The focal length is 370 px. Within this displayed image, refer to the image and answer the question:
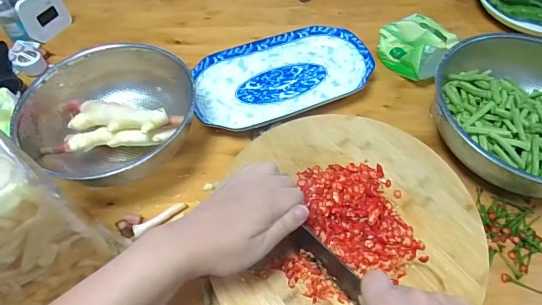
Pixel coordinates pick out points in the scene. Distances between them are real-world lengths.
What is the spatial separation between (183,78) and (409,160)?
1.078 feet

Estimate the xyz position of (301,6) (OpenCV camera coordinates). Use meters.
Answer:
(0.060, -0.280, 0.694)

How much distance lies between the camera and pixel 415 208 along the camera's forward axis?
0.45 meters

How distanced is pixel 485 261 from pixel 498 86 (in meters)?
0.23

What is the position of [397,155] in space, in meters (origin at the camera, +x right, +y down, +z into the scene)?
(0.170, 0.004, 0.491)

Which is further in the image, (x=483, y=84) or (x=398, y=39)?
(x=398, y=39)

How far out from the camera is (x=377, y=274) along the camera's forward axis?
1.116 ft

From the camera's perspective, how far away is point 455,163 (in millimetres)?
495

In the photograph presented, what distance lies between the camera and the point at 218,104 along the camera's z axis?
563 mm

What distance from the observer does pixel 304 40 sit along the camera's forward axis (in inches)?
24.31

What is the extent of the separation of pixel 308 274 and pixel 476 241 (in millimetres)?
199

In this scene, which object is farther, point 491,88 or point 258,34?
point 258,34

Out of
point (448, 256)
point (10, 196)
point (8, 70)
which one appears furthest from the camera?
point (8, 70)

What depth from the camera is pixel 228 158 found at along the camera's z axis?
1.721 feet

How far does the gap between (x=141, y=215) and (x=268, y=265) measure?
0.17 metres

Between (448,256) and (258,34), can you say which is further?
(258,34)

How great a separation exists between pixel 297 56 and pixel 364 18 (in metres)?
0.17

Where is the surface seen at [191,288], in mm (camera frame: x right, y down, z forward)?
(-87, 148, 426)

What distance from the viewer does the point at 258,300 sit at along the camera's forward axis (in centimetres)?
40.7

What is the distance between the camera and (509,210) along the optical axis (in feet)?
1.50

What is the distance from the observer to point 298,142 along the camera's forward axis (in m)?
0.51

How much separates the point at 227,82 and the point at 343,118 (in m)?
0.19

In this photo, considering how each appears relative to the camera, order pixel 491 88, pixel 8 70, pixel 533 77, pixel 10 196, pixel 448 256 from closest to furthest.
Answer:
pixel 10 196 → pixel 448 256 → pixel 491 88 → pixel 533 77 → pixel 8 70
